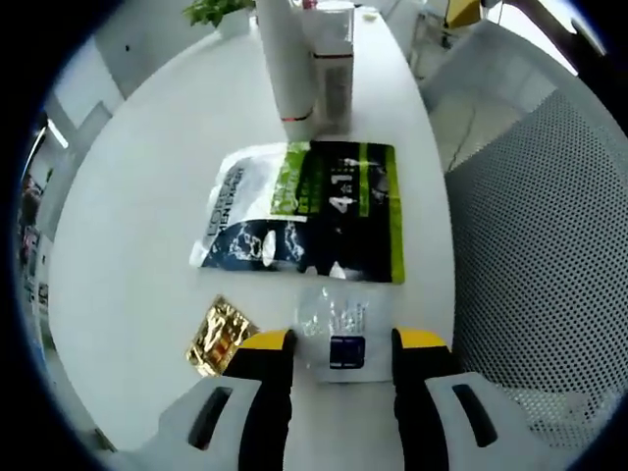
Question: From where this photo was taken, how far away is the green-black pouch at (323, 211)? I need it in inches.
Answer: Roughly 5.8 in from the viewpoint.

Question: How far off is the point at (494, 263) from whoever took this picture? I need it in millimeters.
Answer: Close to 123 mm.

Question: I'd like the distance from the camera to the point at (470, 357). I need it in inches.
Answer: I'd say 4.4 in.

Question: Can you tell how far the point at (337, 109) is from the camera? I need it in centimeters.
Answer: Estimated at 14.7 cm.

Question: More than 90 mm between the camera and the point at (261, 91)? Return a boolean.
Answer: true

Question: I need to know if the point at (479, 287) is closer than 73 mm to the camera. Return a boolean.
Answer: false

